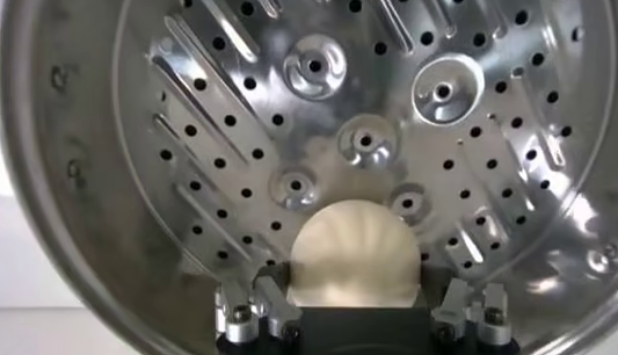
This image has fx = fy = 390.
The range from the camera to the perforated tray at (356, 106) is 9 inches.
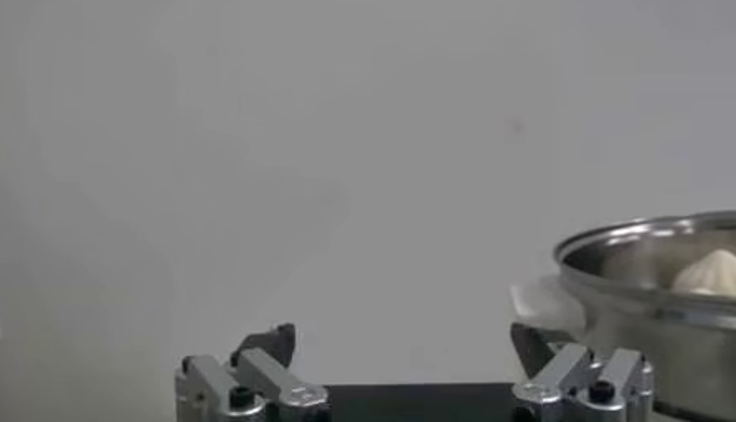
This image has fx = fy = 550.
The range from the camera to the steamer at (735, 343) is 11 inches.
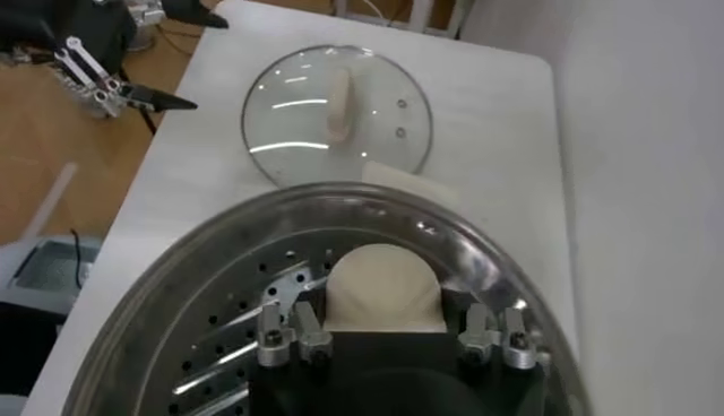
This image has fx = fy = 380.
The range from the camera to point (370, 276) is 9 inches.
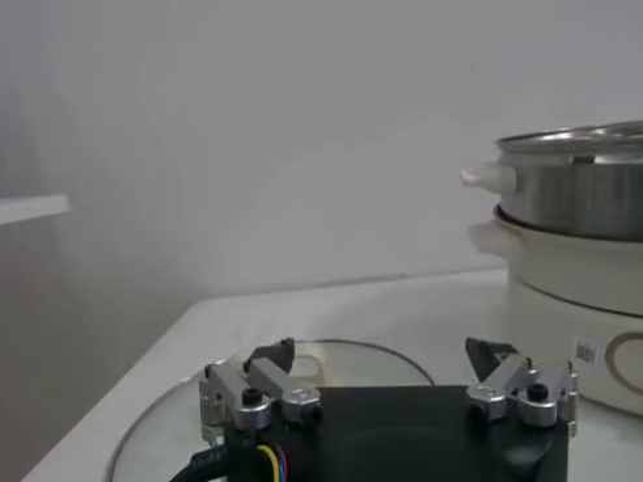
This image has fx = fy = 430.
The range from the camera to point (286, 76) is 26 inches.
